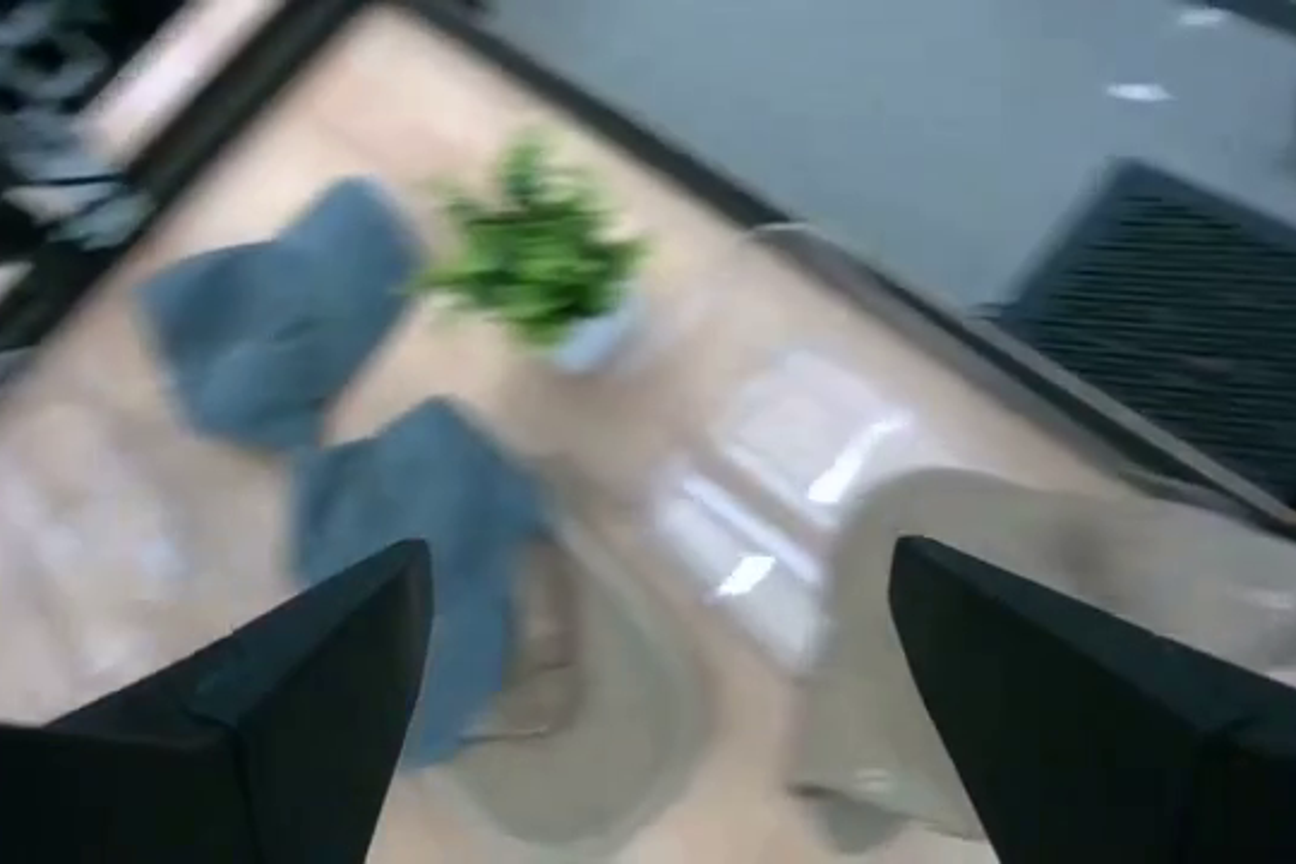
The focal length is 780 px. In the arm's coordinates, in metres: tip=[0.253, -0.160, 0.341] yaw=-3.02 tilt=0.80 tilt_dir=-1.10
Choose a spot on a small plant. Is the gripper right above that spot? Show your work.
Small plant: at (538, 272)
Going straight down, the gripper lands at: (814, 704)
Offset right in the picture ≈ -0.104 m
Offset up in the picture ≈ 0.200 m
Picture right, in the arm's axes = (cos(yaw), sin(yaw)) = (cos(-3.02), sin(-3.02)) = (-0.993, -0.121)
Picture up, in the arm's axes = (-sin(yaw), cos(yaw)) = (0.121, -0.993)
Move = offset right * picture right + offset up * picture up = -0.104 * (-0.993, -0.121) + 0.200 * (0.121, -0.993) = (0.127, -0.186) m
Goal = tip + move = (0.253, -0.160) + (0.127, -0.186) = (0.380, -0.346) m
Length of the move = sqrt(0.127^2 + (-0.186)^2) = 0.225 m
Lined up (within 0.02 m)? 0.225 >= 0.02, so no
